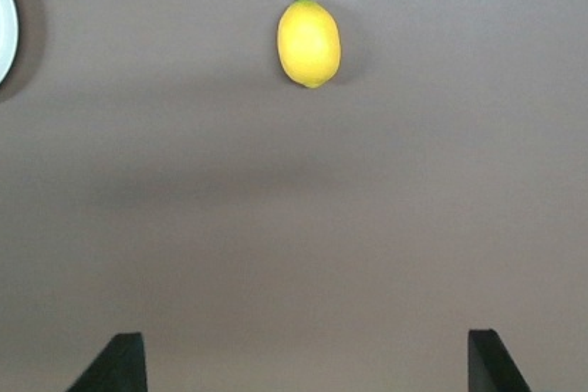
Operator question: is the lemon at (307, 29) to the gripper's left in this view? Yes.
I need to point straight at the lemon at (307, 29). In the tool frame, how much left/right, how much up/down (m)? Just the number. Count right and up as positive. (-0.021, 0.122)
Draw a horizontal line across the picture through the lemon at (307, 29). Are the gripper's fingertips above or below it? Below.
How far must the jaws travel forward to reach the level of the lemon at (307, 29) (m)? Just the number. 0.381
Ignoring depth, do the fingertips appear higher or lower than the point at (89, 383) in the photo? Higher.
